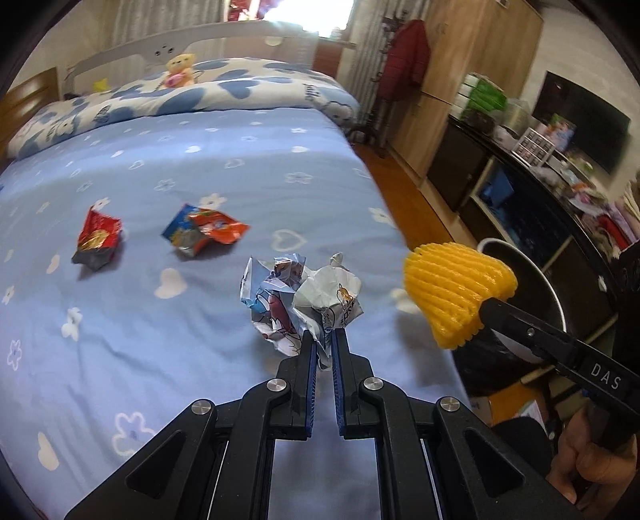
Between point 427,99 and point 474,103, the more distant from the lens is point 427,99.
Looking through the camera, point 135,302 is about 20 centimetres away.
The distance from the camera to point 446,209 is 137 centimetres.
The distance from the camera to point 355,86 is 166 centimetres.
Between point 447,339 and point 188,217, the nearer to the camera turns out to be point 447,339.
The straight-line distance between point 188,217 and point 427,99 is 192 centimetres.
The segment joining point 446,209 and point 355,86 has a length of 133 centimetres.
